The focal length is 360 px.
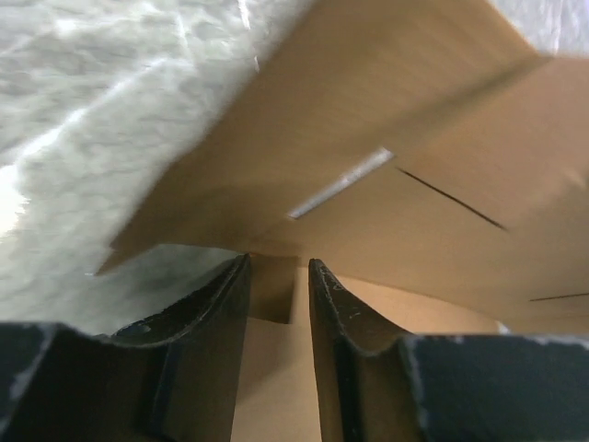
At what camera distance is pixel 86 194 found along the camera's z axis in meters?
0.133

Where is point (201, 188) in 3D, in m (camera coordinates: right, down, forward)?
(-0.029, -0.011, 0.112)

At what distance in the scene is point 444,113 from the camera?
0.082 m

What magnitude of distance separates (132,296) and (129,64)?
9.3 centimetres

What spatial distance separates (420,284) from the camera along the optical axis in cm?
21.2

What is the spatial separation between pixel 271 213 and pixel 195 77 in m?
0.079

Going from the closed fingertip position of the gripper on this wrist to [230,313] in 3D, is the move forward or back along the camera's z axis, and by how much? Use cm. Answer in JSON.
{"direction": "back", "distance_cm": 3.6}

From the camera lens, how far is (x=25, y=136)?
4.89 inches

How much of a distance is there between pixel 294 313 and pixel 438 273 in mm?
82

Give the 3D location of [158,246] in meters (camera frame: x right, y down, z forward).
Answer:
(-0.055, 0.009, 0.146)

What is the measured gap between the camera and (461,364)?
0.032m

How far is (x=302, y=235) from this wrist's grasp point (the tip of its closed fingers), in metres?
0.016

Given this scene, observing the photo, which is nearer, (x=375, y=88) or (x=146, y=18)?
(x=375, y=88)

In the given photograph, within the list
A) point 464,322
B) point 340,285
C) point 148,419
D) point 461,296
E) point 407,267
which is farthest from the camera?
point 464,322

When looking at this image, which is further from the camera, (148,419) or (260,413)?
(260,413)

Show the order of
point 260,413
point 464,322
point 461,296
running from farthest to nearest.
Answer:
point 464,322 → point 461,296 → point 260,413

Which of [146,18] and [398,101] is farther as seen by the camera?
[146,18]

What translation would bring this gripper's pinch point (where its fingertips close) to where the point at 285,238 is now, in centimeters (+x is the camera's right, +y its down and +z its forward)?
(0.3, -1.1, 0.3)

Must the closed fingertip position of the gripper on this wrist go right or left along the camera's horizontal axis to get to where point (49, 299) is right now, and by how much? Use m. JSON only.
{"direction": "left", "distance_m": 0.079}

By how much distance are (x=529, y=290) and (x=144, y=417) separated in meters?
0.227

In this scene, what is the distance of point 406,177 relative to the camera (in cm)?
10.9

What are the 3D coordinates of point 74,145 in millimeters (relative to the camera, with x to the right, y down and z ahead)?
(-81, -29, 132)

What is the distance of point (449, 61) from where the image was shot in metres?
0.069

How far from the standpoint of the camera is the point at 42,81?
5.07 inches

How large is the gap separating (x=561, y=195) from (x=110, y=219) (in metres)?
0.159

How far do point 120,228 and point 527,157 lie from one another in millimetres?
139

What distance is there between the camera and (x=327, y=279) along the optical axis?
116 mm
